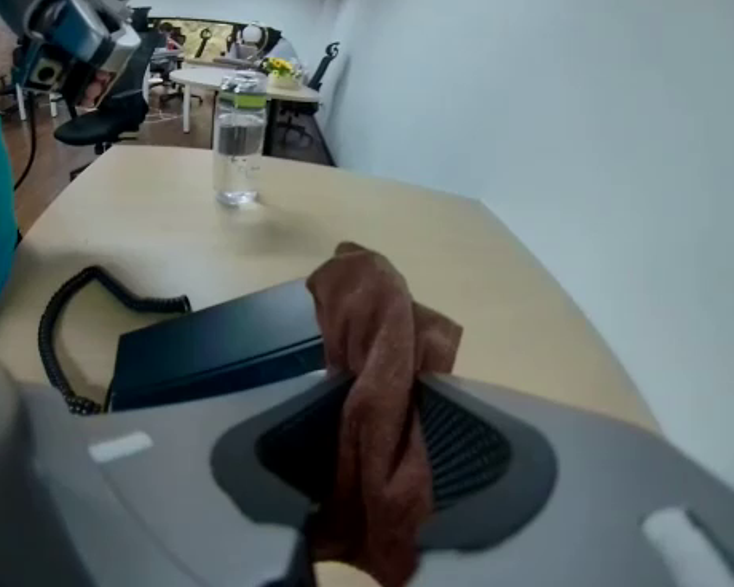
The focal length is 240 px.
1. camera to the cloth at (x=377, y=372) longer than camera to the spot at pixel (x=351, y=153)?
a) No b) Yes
a)
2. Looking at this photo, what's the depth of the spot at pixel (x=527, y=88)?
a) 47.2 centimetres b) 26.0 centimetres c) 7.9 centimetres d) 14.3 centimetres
a)
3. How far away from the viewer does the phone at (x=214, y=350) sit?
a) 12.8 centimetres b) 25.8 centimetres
a)
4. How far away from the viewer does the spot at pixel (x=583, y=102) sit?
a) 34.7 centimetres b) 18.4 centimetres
a)
